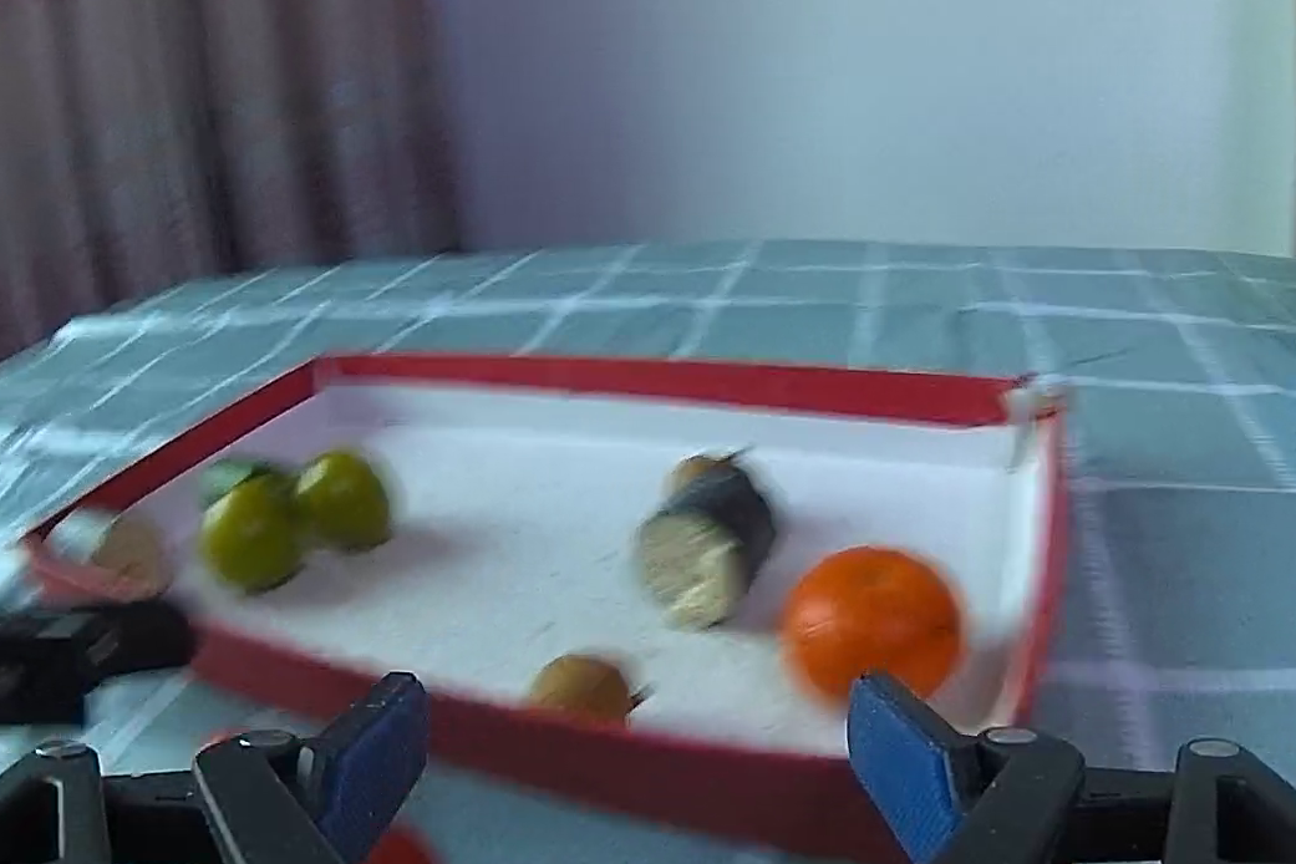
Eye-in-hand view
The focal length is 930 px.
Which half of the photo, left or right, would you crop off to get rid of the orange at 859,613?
right
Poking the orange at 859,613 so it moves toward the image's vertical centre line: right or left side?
right
